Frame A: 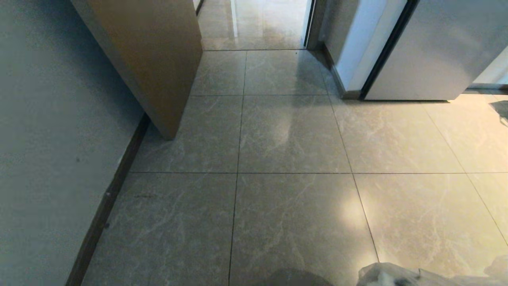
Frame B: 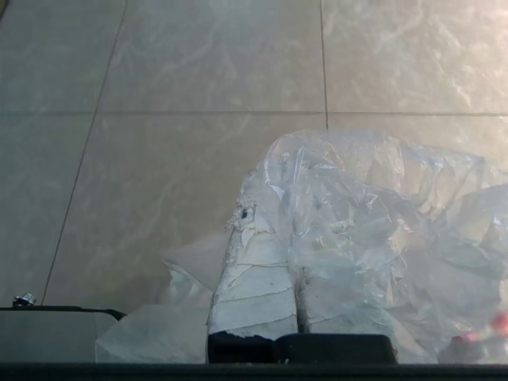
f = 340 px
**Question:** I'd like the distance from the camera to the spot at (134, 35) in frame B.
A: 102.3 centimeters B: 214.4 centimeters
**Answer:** A

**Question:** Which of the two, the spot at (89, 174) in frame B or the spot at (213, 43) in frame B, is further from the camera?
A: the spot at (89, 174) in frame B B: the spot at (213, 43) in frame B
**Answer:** B

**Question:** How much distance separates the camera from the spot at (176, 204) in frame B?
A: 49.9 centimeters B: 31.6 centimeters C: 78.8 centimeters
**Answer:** C

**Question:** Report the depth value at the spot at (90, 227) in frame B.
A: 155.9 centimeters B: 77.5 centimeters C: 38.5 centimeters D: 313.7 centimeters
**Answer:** B

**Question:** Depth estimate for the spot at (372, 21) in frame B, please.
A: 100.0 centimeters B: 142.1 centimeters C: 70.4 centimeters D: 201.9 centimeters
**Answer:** A

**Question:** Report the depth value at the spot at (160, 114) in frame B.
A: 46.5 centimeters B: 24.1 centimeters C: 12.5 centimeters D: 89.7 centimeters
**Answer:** D

